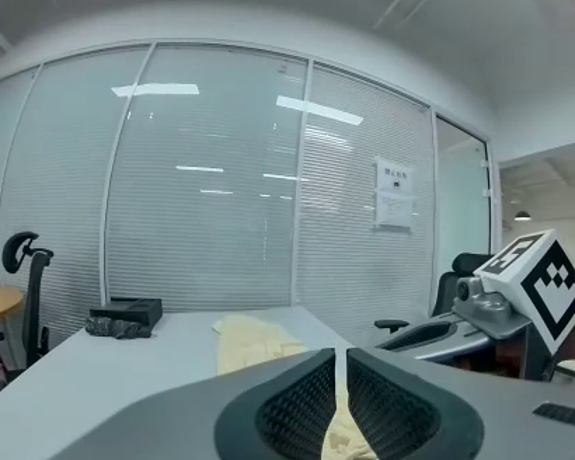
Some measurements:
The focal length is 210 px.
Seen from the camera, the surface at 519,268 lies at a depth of 0.09 metres.
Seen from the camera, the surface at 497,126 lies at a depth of 1.53 metres.
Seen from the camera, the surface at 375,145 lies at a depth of 1.31 metres.
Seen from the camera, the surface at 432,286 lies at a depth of 1.32 metres.
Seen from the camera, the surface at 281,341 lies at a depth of 0.67 metres.
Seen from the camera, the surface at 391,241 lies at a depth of 1.29 metres.
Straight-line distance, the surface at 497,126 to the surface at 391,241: 2.04 metres.
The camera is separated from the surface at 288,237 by 1.19 metres.
